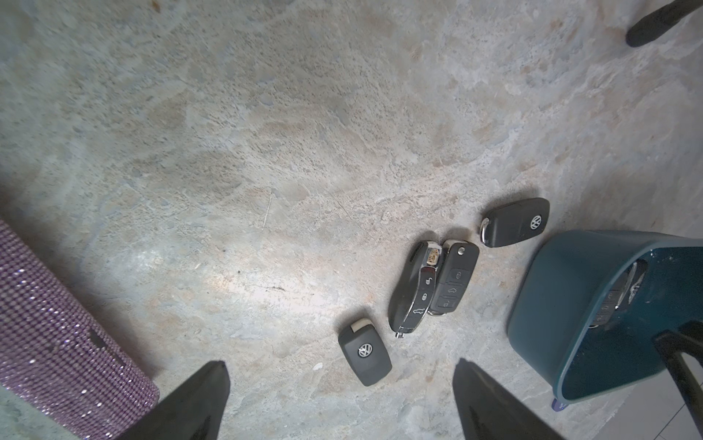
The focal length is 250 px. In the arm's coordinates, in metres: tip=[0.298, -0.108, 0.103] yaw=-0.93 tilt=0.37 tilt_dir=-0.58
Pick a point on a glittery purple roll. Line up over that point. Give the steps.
Glittery purple roll: pixel (67, 369)
Going straight down, the gripper lands at: (298, 263)
Error right in the picture ≈ -0.119 m
Error up in the picture ≈ -0.020 m
Picture right, in the arm's axes = (cos(yaw), sin(yaw)) = (cos(-0.93), sin(-0.93)) = (0.598, -0.802)
Picture up, in the arm's axes = (-sin(yaw), cos(yaw)) = (0.802, 0.598)
Move = error right * picture right + error up * picture up = -0.119 * (0.598, -0.802) + (-0.020) * (0.802, 0.598) = (-0.087, 0.083) m
Target = tip + move = (0.298, -0.108) + (-0.087, 0.083) = (0.211, -0.025) m
Distance to move = sqrt((-0.087)^2 + 0.083^2) = 0.120 m
Lined up before the move (within 0.02 m)? 0.120 >= 0.02, so no
